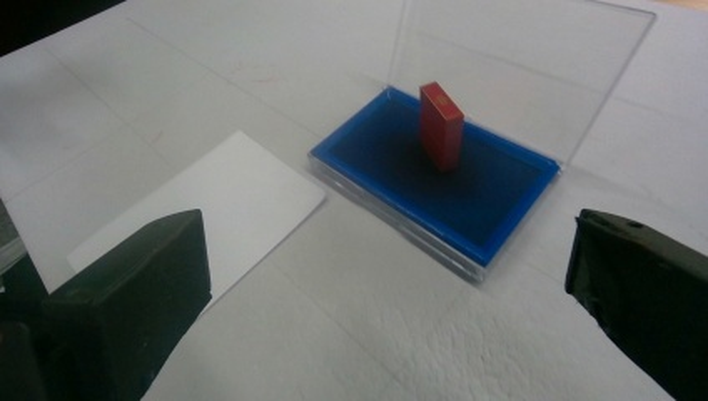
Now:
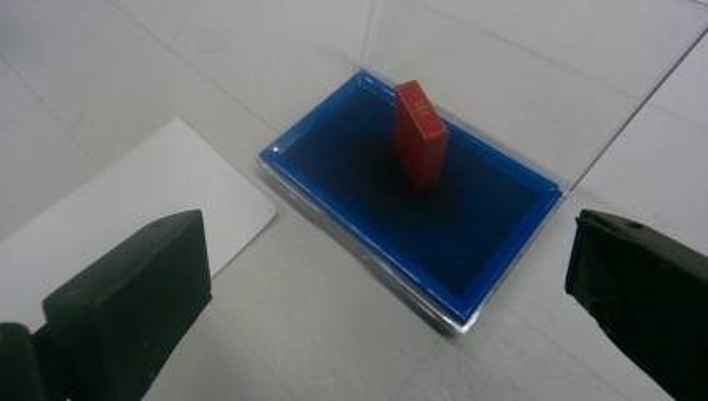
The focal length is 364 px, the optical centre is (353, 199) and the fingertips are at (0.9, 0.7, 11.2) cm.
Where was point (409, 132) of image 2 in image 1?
[433, 120]
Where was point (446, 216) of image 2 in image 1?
[465, 188]
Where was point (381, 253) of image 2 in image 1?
[414, 217]
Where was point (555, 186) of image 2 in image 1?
[553, 163]
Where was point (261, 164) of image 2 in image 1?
[312, 158]
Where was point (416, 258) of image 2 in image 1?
[442, 219]
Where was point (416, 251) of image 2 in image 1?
[442, 214]
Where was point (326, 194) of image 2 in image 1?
[367, 177]
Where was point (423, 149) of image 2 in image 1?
[444, 131]
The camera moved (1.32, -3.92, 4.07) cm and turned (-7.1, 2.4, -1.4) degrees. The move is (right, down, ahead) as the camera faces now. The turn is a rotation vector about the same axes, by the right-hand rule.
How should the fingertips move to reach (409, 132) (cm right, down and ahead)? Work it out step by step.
In image 1: (433, 120)
Lens distortion: small
Without the rotation = (433, 120) rotated by (7.1, -2.4, 1.4) degrees = (422, 74)
Shift in y = 74 - 132 = -58 px
Pixels from centre = 74 - 199 = -125 px
Depth = (focal length · move down - pixels from centre · move ahead) / shift = (364 · (-3.92) - (-125) · 4.07) / (-58) = (-1426.88 - (-508.75)) / (-58) = -918.13 / (-58) = 15.8 cm
Right of the camera = (x - centre x) · depth / focal length = (409 - 353) · 15.8 / 364 = 2.4 cm
Down from the camera = (y - centre y) · depth / focal length = (132 - 199) · 15.8 / 364 = -2.9 cm
From the fingertips = (right, down, depth) - fingertips = (2.4, -2.9, 15.8) - (0.9, 0.7, 11.2) = (1.5, -3.6, 4.6) cm
If I closed now, would that point be between the fingertips? no
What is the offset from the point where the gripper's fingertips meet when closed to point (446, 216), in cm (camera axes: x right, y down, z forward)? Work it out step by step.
In image 1: (465, 188)
Lens distortion: small
Without the rotation = (465, 188) rotated by (7.1, -2.4, 1.4) degrees = (450, 145)
Shift in y = 145 - 216 = -71 px
Pixels from centre = 145 - 199 = -54 px
Depth = (focal length · move down - pixels from centre · move ahead) / shift = (364 · (-3.92) - (-54) · 4.07) / (-71) = (-1426.88 - (-219.78)) / (-71) = -1207.1 / (-71) = 17.0 cm
Right of the camera = (x - centre x) · depth / focal length = (446 - 353) · 17.0 / 364 = 4.3 cm
Down from the camera = (y - centre y) · depth / focal length = (216 - 199) · 17.0 / 364 = 0.8 cm
From the fingertips = (right, down, depth) - fingertips = (4.3, 0.8, 17.0) - (0.9, 0.7, 11.2) = (3.4, 0.1, 5.8) cm
If I closed now, would that point be between the fingertips? no
